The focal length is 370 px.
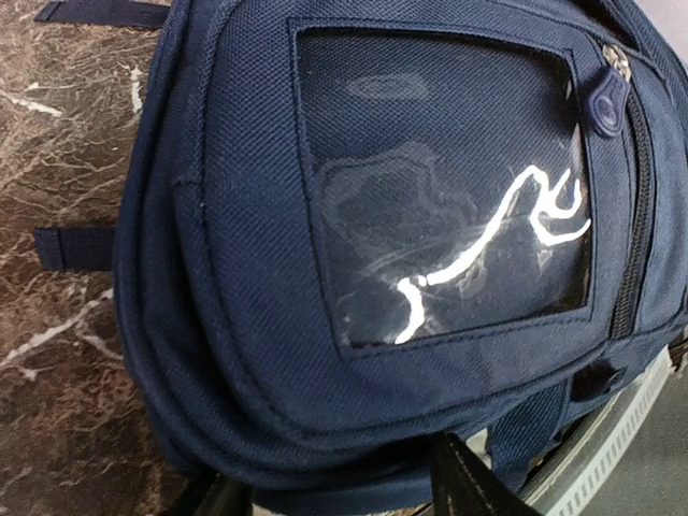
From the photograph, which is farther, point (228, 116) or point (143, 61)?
point (143, 61)

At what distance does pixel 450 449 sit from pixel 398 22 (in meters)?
0.104

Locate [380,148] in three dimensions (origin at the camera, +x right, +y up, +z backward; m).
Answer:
(0.010, 0.024, -0.078)

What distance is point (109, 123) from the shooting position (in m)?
0.190

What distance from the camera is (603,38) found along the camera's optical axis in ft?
0.287

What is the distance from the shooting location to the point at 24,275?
0.505ft

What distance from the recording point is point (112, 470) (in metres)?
0.145

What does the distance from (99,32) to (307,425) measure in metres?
0.296

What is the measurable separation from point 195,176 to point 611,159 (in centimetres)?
11.8

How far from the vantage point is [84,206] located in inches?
6.86

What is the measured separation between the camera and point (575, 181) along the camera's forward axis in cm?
9.1

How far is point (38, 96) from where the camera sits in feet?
0.580

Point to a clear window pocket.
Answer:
(441, 194)

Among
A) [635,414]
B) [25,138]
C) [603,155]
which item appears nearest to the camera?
[603,155]

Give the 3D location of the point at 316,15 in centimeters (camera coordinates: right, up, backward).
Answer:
(-0.4, 5.4, -6.9)

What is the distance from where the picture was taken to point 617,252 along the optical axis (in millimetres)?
100

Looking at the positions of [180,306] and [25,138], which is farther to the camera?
[25,138]
